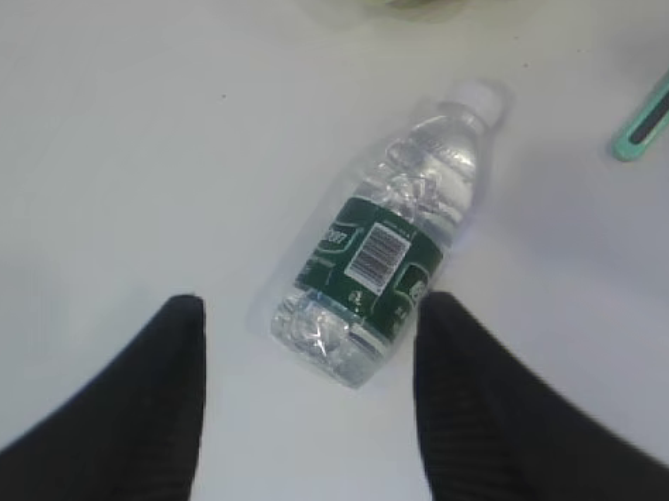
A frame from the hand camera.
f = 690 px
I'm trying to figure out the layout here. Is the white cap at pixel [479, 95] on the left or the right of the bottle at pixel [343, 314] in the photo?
right

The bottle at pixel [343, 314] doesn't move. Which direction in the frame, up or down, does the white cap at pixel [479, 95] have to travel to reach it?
down

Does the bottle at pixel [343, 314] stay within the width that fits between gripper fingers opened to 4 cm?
No

